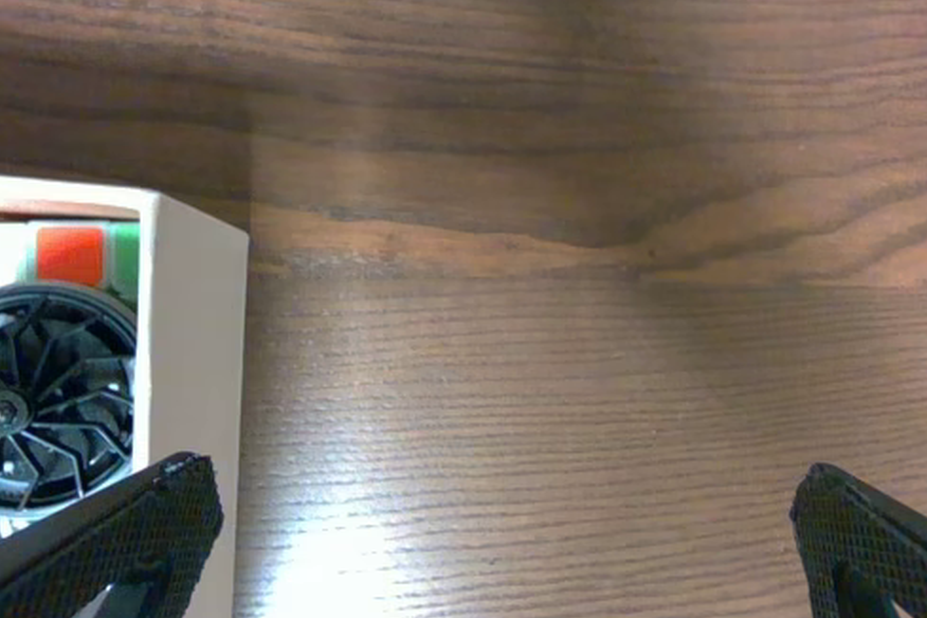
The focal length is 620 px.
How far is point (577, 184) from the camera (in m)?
0.246
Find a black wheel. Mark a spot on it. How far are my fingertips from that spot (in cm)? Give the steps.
Where the fingertips would meet: at (497, 509), depth ≈ 9.5 cm
Black wheel: at (18, 383), depth ≈ 13.1 cm
Ahead = object depth - fingertip depth = 13.1 - 9.5 = 3.6 cm
Right of the fingertips ≈ -10.3 cm
Down from the fingertips ≈ -1.3 cm
Total distance = √(ahead² + right² + down²) = √(3.6² + (-10.3)² + (-1.3)²) = 11.0 cm
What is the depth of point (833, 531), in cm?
8.5
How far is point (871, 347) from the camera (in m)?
0.275
